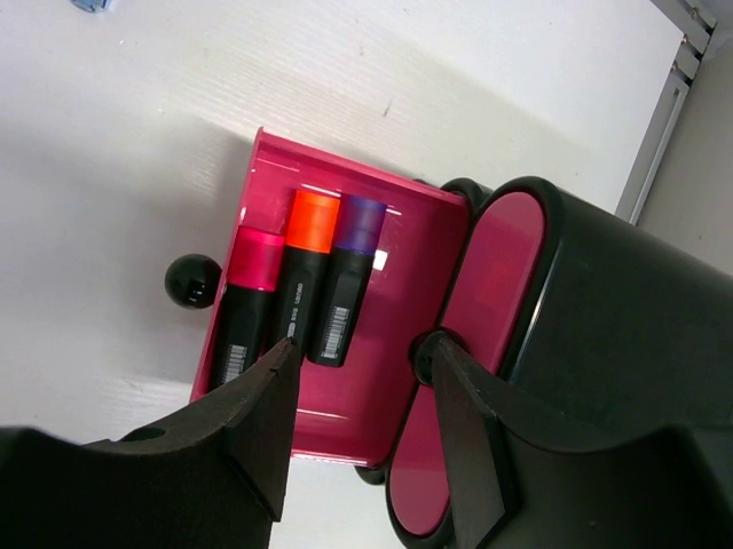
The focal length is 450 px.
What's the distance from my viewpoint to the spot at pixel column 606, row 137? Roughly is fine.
It's about 44 cm away.
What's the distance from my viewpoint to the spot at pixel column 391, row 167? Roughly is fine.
It's about 35 cm away.
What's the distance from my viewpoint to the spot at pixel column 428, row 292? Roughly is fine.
It's about 29 cm away.
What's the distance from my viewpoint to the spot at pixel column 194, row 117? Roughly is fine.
It's about 29 cm away.
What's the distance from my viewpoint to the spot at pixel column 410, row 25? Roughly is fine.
It's about 34 cm away.
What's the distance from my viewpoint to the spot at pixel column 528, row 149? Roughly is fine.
It's about 40 cm away.
